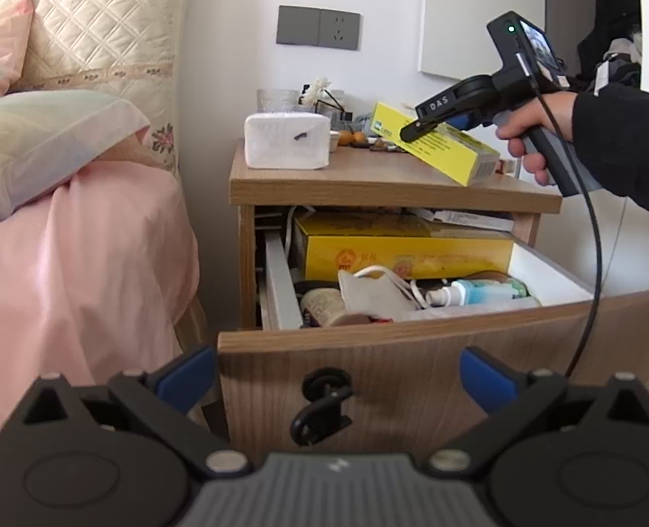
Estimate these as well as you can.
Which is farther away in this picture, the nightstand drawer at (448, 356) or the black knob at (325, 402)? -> the nightstand drawer
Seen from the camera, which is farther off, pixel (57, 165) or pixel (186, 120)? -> Pixel (186, 120) is more distant.
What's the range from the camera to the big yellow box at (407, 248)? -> It's roughly 41.2cm from the lens.
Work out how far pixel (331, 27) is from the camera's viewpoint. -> It's about 69.3cm away.
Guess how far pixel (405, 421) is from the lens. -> Pixel (405, 421) sits about 19.9cm away.
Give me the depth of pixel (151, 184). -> Around 48.7cm.
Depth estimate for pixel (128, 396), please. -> I'd estimate 7.8cm.
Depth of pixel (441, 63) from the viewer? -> 75.1cm from the camera.
